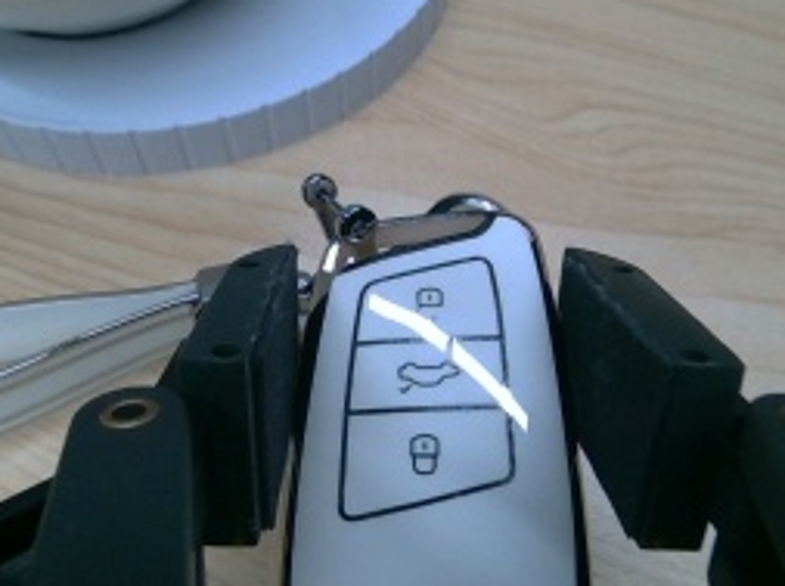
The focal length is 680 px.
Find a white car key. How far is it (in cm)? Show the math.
Location: (435, 534)
Endpoints: (305, 415), (565, 432)
Size in pixels = √((565 - 305)² + (432 - 415)²) = 261 px
True size ≈ 2.9 cm
Distance = focal length · true size / size in pixels = 680 · 2.9 / 261 = 7.6 cm
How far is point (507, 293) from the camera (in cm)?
8.3
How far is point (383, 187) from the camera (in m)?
0.162
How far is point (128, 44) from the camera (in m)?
0.164
